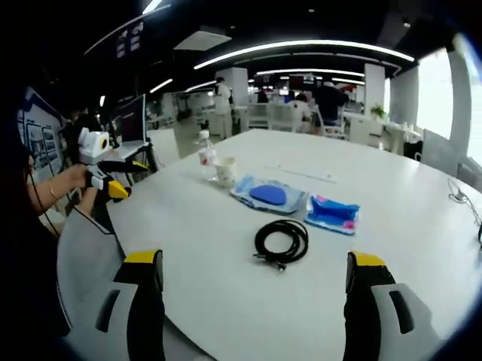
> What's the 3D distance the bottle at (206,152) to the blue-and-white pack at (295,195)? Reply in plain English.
Straight-line distance, the bottle at (206,152) to the blue-and-white pack at (295,195): 31.2 cm.
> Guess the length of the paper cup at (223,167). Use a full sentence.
Taking its longest dimension, the paper cup at (223,167) measures about 9.7 cm.
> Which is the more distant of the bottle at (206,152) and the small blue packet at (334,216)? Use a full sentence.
Checking the bottle at (206,152) against the small blue packet at (334,216), the farther from the camera turns out to be the bottle.
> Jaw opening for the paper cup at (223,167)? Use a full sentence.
The width of the paper cup at (223,167) is 5.9 cm.
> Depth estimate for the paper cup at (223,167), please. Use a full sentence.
The paper cup at (223,167) lies at roughly 47.2 cm from the camera.
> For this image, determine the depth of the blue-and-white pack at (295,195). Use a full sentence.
The camera is separated from the blue-and-white pack at (295,195) by 43.1 cm.
